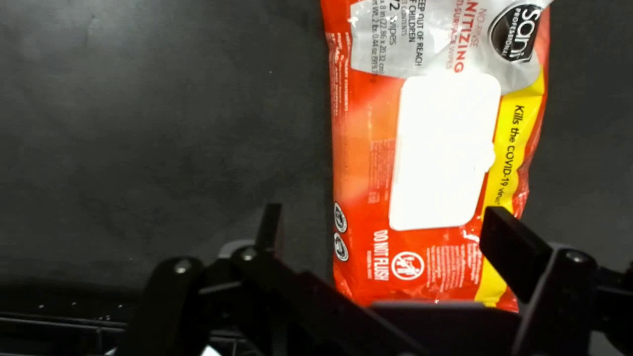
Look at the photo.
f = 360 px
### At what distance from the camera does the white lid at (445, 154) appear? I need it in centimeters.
Estimated at 23.3 cm.

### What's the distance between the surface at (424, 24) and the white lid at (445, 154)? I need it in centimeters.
It comes to 7.9 cm.

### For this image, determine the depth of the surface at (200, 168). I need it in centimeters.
I'd say 28.1 cm.

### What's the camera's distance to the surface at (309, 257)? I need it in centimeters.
Depth: 32.6 cm.

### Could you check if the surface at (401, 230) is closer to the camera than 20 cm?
no

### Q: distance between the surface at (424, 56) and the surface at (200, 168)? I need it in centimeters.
~17.9 cm

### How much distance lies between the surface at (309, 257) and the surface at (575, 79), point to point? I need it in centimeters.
Around 25.5 cm, point to point.

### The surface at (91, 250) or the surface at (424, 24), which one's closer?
The nearer one is the surface at (424, 24).

